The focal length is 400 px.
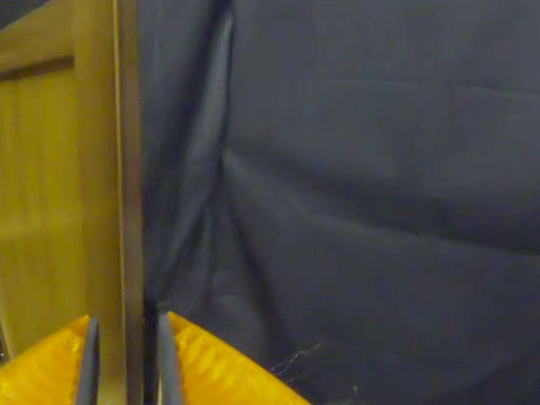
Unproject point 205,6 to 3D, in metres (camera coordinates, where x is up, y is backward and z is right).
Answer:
(0.579, -0.907, -0.135)

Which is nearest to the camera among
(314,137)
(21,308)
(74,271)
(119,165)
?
(119,165)

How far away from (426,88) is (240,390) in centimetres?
76.2

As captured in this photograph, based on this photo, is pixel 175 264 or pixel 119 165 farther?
pixel 175 264

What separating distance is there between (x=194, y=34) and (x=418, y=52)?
0.557 meters

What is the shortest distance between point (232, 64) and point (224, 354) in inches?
39.40

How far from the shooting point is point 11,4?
556 mm

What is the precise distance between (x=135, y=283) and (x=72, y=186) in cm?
5.9

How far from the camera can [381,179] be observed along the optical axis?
80.9 centimetres

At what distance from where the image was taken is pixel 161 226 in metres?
1.005

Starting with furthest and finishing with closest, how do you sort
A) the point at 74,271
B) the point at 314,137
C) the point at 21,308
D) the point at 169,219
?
the point at 169,219 → the point at 314,137 → the point at 21,308 → the point at 74,271

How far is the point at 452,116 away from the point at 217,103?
610 mm

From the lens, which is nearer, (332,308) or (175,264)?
(332,308)

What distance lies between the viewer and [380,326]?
856 mm

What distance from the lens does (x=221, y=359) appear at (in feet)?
0.385

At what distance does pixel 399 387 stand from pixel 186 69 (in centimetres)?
104.4

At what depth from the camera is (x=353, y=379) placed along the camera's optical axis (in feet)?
3.000

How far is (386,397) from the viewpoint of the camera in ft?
2.814

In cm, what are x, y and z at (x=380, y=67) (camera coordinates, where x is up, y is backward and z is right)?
(30.0, -76.7, 25.2)

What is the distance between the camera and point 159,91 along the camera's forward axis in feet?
2.894

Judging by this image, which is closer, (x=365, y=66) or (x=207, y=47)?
(x=365, y=66)

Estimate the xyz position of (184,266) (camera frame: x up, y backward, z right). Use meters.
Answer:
(-0.211, -1.108, -0.239)

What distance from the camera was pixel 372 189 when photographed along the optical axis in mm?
824
